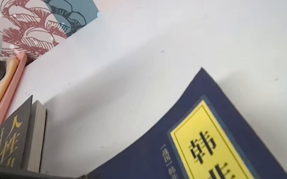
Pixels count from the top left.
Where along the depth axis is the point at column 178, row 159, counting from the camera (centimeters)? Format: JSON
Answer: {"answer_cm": 13.0}
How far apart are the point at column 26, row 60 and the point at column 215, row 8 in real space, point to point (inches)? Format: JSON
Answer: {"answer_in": 17.7}
